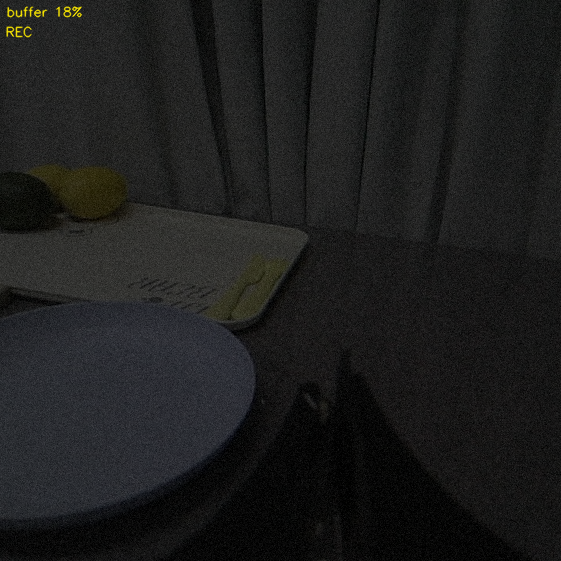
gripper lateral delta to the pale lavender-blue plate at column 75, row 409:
0.175 m to the left.
